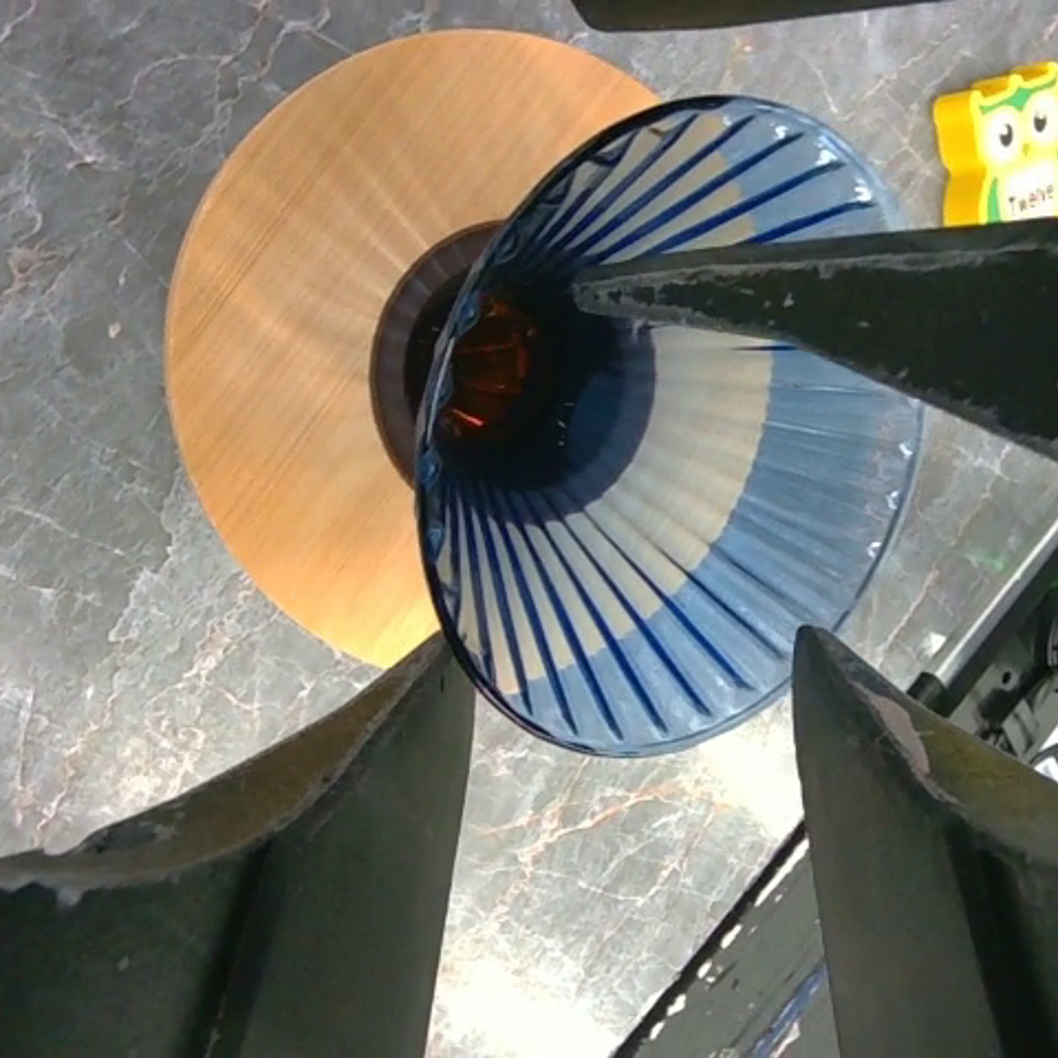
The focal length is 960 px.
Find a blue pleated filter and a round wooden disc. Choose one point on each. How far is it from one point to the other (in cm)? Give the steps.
Blue pleated filter: pixel (662, 474), depth ≈ 18.1 cm
Round wooden disc: pixel (408, 144), depth ≈ 16.0 cm
Difference across the image ≈ 6.9 cm
Depth difference = 18.1 - 16.0 = 2.1 cm
Total distance = √(difference across the image² + depth difference²) = √(6.9² + 2.1²) = 7.2 cm
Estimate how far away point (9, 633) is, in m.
0.228
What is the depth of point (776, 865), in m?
0.388
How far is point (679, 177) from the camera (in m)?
0.139
